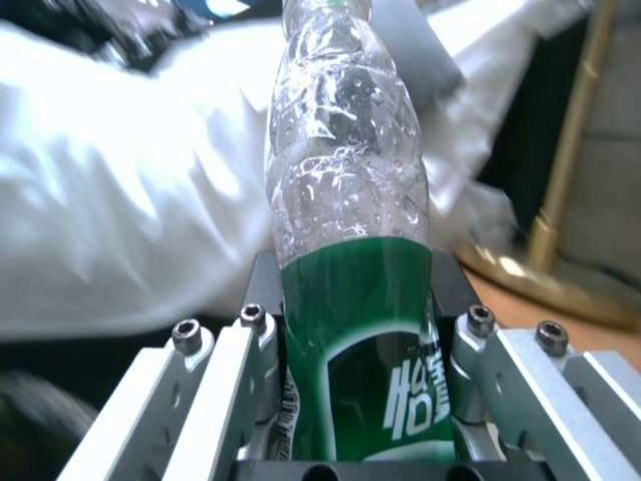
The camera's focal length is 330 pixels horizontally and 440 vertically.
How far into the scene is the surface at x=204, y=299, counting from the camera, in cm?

28.0 centimetres

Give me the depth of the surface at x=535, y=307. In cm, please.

35.3 centimetres

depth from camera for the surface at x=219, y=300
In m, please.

0.280 metres

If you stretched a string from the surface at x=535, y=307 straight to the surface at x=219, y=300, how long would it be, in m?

0.332 metres

